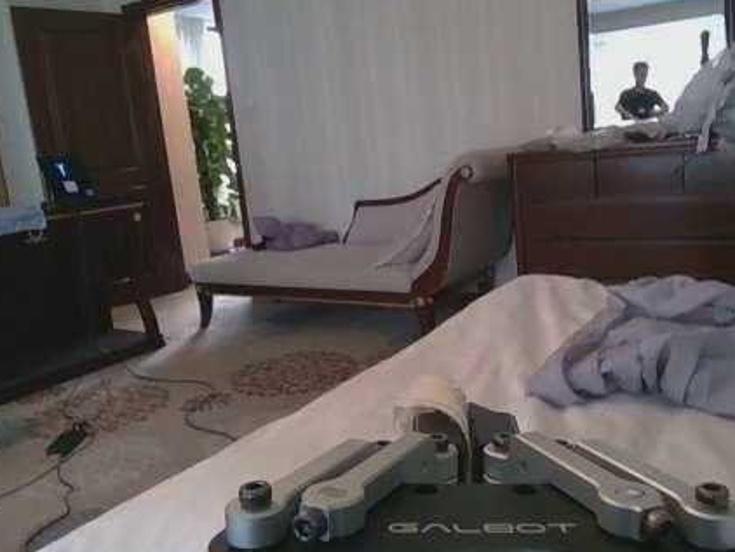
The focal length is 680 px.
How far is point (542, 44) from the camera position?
131.22 inches

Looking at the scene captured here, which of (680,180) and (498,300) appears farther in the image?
(680,180)

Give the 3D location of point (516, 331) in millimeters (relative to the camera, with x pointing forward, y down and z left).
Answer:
(1210, 100, -268)

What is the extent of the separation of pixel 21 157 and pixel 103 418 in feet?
8.212

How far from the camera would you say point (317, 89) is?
163.85 inches

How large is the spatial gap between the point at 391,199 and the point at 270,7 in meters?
1.436

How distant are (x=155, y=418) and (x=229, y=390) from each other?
1.097 ft

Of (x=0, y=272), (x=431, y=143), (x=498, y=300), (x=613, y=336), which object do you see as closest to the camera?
(x=613, y=336)

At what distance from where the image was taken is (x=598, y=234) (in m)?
2.895

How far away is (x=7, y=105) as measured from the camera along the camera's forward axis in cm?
451.9

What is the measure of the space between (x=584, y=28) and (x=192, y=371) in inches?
96.82

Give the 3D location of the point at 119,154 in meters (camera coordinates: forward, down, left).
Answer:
(4.923, -0.857, 1.728)

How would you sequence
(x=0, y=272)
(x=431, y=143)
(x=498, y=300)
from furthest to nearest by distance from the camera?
(x=431, y=143), (x=0, y=272), (x=498, y=300)

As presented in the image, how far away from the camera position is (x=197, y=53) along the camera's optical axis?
4.943 metres

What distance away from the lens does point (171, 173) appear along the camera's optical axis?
5.198 metres

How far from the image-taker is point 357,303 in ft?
11.124

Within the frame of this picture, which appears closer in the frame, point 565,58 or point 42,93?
point 565,58

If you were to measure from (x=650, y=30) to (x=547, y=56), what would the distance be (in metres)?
0.512

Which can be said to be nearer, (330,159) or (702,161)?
(702,161)

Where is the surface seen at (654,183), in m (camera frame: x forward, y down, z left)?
(2.716, -0.381, -1.180)

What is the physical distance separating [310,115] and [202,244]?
1.759 metres

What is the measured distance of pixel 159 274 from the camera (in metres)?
5.208

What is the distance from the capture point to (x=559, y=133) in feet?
10.237
